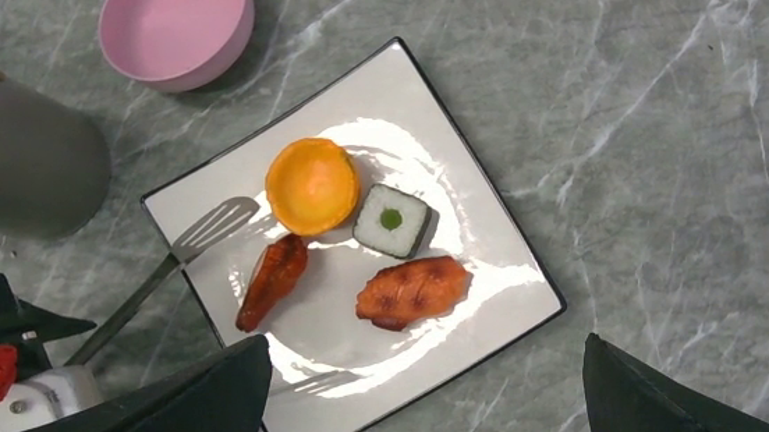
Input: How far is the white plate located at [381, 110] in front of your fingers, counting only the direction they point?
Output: Around 24.6 cm forward.
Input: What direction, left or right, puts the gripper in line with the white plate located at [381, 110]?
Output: Left, as far as I can tell.
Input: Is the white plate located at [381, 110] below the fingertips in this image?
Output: No.
